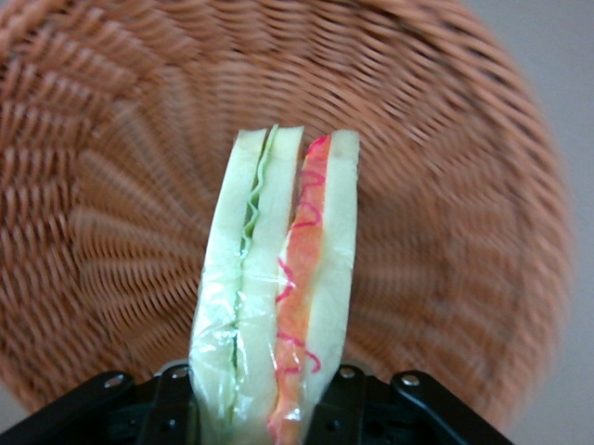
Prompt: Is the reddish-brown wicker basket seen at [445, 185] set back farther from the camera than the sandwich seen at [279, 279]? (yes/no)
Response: yes

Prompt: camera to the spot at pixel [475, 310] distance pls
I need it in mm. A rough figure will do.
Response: 181 mm

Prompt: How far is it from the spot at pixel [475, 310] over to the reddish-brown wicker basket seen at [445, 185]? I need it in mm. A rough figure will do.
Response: 65 mm

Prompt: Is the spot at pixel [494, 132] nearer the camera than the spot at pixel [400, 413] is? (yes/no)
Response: no

